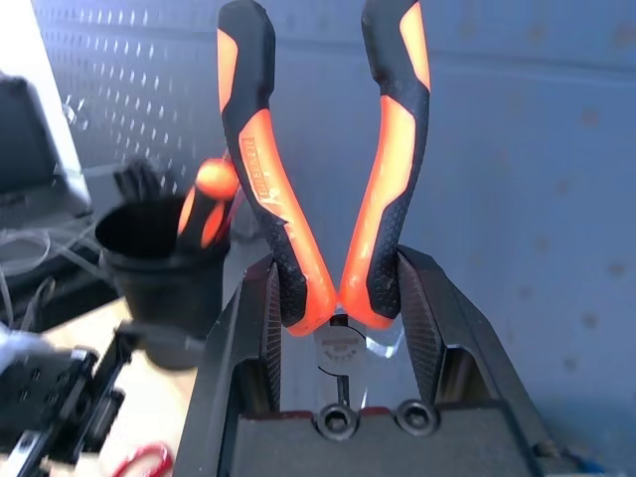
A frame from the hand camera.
1. how much deeper in the frame is point 551,111 than the orange-and-black-handled pliers at 387,169
Roughly is fine. Say it as you would aloud.
Five centimetres
2. distance camera point 598,276
Roughly is fine. Say it as you would aloud.
Sixteen centimetres
3. So how far away from us is point 312,156 in this picture? Roughly is fine. Say it as you would aloud.
Twenty-four centimetres
4. Hey, which is nearer the camera, point 392,277 or point 473,163?
Point 392,277
5. Identify whichever of point 299,122 and point 243,45 lies farther from the camera.
Point 299,122
